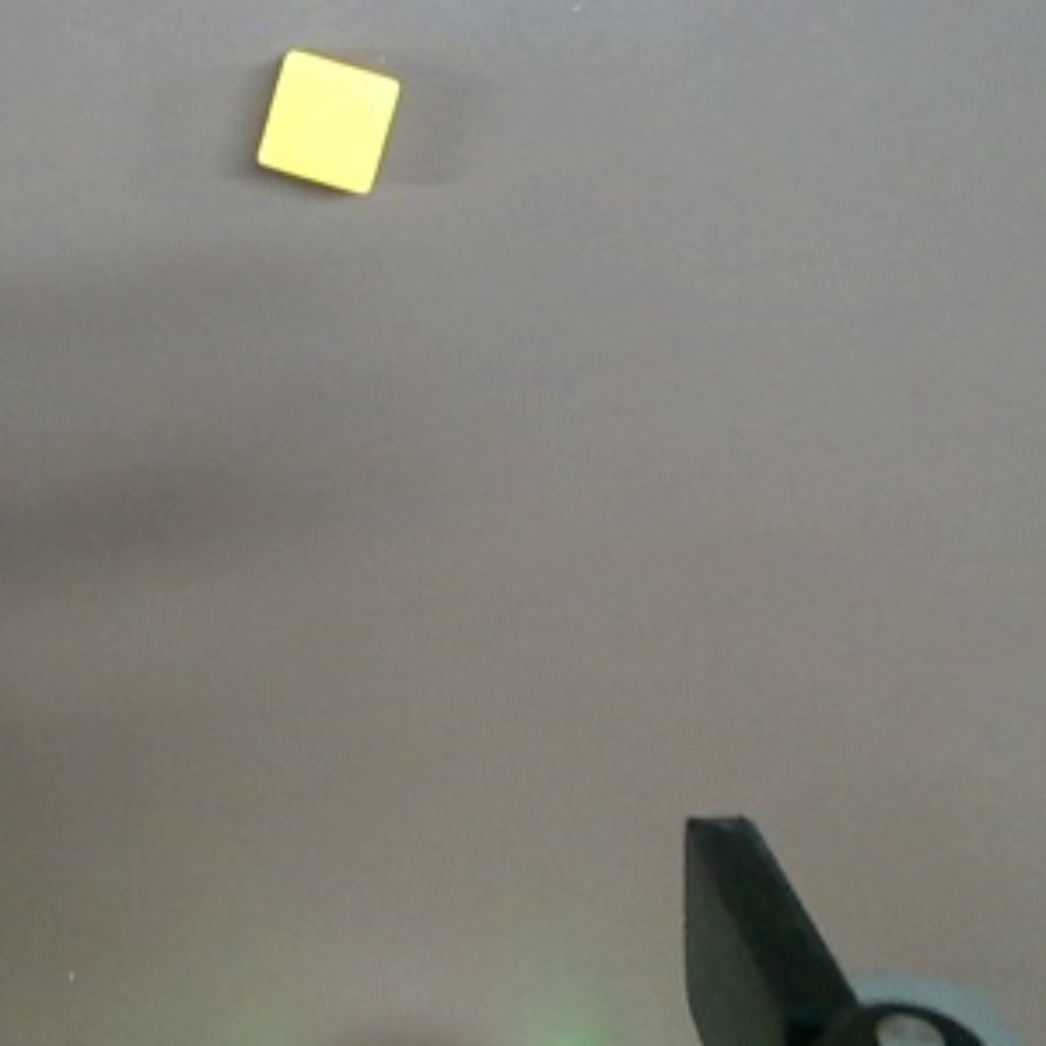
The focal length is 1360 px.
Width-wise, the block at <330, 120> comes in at 2.2 inches.
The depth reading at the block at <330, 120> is 23.2 inches.
